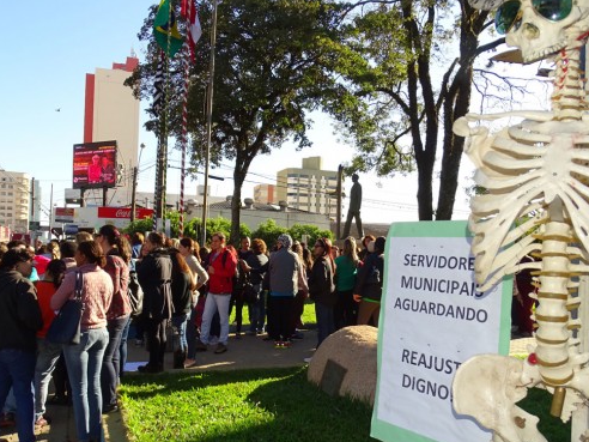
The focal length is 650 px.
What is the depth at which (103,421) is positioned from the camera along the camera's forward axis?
6920 mm

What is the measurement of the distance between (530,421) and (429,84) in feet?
53.7

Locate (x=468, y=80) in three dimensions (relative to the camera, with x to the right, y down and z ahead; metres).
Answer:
(4.46, -3.59, 16.62)

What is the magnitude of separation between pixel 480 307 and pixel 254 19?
21214 millimetres

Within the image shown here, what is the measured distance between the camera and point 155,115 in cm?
2569

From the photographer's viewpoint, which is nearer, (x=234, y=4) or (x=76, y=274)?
(x=76, y=274)

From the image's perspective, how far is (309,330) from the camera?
1405cm

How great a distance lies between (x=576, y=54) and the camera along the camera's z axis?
8.67 feet

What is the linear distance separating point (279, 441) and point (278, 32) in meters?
17.9

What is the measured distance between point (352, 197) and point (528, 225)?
18.5 m

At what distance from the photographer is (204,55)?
25.1 m

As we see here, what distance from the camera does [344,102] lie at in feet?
68.4

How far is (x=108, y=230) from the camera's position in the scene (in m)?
7.77

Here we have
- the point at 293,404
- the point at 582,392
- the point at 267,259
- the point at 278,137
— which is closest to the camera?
the point at 582,392

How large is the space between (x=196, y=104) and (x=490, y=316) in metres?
22.7

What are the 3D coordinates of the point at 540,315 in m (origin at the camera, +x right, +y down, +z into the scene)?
(0.96, 0.37, 2.55)

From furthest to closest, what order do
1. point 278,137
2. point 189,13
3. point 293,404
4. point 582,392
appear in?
point 278,137 > point 189,13 > point 293,404 > point 582,392

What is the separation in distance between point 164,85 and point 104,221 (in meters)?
39.8

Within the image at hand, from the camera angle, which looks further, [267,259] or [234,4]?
[234,4]

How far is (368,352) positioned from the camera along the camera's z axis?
23.9ft

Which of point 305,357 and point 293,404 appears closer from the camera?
point 293,404

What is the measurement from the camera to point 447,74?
17.7 meters

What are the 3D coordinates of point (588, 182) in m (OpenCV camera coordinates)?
(1.14, -0.15, 2.51)
